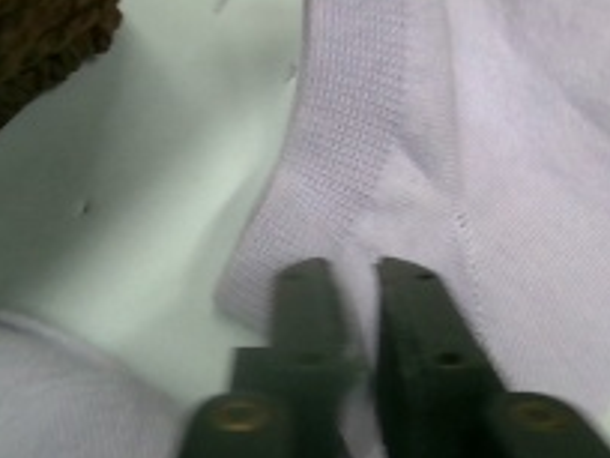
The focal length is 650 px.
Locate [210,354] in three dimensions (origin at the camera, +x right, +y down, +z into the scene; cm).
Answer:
(-1.6, 2.2, 11.1)

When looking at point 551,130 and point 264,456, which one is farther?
point 551,130

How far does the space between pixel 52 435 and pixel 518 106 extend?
99 millimetres

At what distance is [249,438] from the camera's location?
0.063 meters

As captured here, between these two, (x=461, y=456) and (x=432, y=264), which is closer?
(x=461, y=456)

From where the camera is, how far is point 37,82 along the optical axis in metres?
0.118

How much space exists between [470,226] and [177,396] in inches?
2.23

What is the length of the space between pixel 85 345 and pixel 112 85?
53 mm

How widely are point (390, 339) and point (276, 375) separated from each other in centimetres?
1.6

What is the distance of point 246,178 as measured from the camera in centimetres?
12.6

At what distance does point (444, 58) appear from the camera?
0.107 metres

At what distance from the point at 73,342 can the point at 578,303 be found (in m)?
0.086

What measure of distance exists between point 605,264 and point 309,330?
0.069 m

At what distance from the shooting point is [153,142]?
0.126m

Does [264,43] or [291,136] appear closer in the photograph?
[291,136]

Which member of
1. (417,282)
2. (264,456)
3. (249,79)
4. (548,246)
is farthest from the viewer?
(249,79)

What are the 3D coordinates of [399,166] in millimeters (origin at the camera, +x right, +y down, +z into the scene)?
(15, -10, 104)

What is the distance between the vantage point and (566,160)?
0.120 metres

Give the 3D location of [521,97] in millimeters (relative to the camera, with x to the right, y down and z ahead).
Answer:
(41, -25, 126)

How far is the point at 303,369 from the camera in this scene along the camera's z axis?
7.3cm

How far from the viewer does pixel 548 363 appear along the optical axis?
10.1cm

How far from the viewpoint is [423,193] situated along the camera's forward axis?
10.5cm

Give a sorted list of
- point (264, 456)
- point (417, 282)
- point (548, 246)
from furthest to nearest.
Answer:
point (548, 246) → point (417, 282) → point (264, 456)
